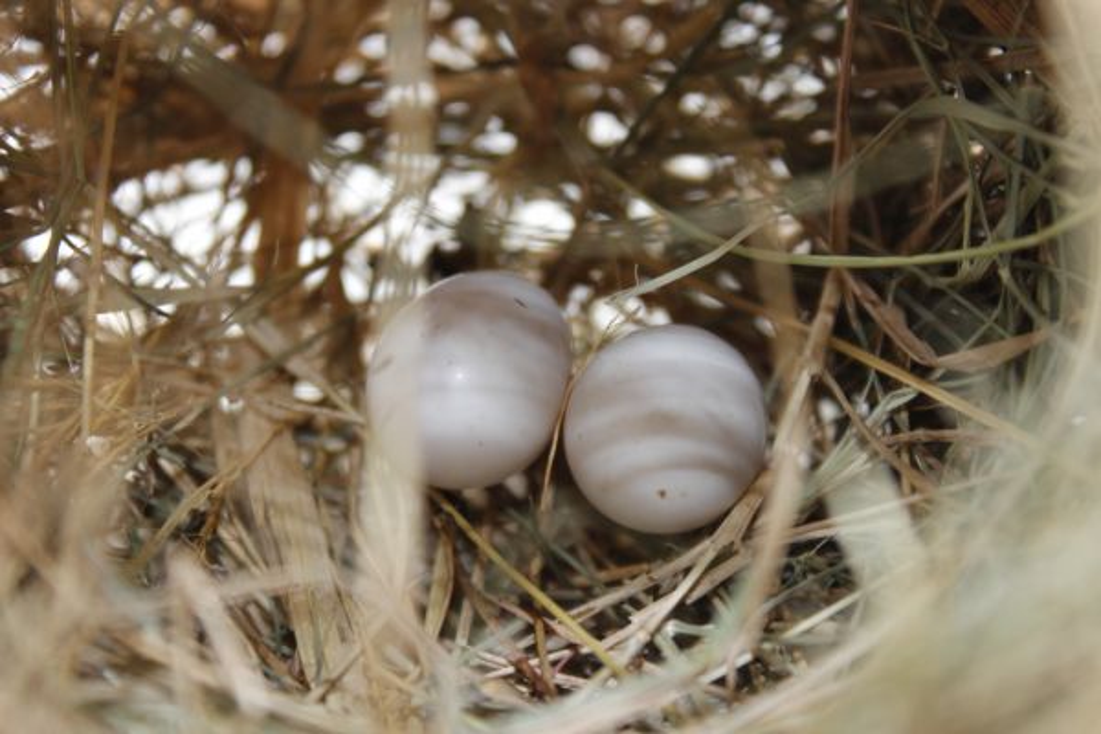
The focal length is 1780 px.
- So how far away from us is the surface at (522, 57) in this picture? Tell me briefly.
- From the lens, the surface at (522, 57) is about 14.9 cm away.
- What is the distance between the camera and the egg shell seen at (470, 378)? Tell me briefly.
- The distance from the camera to the egg shell seen at (470, 378) is 12.4 cm.
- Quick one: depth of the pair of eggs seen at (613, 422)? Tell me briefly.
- The pair of eggs seen at (613, 422) lies at roughly 12.4 cm from the camera.
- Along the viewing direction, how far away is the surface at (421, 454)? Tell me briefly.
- The surface at (421, 454) is at a depth of 12.5 cm.
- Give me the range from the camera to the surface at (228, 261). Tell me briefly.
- Looking through the camera, the surface at (228, 261) is about 14.4 cm away.
